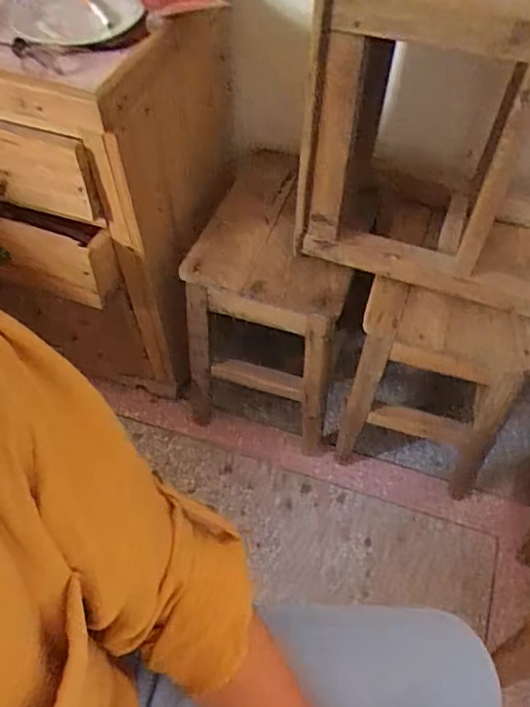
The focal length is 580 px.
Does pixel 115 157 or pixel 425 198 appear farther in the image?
pixel 425 198

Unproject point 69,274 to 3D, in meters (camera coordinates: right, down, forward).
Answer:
(-0.255, -0.103, 0.762)

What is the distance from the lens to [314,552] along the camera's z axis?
2.793 ft

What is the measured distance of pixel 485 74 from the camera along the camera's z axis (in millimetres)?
681

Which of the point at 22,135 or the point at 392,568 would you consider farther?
the point at 392,568

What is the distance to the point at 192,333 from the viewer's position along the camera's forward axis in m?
0.814

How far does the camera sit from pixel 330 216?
69.9cm

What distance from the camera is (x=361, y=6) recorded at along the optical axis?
1.709 feet

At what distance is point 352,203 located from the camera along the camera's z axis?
3.056ft

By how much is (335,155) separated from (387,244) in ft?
0.456

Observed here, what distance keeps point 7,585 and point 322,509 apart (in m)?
0.724

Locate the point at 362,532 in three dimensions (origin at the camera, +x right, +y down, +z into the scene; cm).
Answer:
(15.1, 27.7, 88.2)

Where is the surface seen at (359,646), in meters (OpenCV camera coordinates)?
(0.073, 0.227, 0.438)

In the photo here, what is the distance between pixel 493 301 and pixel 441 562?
0.418 metres

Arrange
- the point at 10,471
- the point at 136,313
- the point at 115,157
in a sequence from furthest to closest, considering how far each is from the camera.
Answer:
the point at 136,313 → the point at 115,157 → the point at 10,471

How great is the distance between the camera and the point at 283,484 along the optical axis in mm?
935

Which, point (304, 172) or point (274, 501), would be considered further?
point (274, 501)

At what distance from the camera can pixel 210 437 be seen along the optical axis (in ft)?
3.271

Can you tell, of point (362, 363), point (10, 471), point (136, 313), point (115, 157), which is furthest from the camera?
point (136, 313)

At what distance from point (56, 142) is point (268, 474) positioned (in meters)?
0.577

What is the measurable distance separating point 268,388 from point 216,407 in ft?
0.604

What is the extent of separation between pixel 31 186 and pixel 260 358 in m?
0.363

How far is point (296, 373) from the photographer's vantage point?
82.7 centimetres
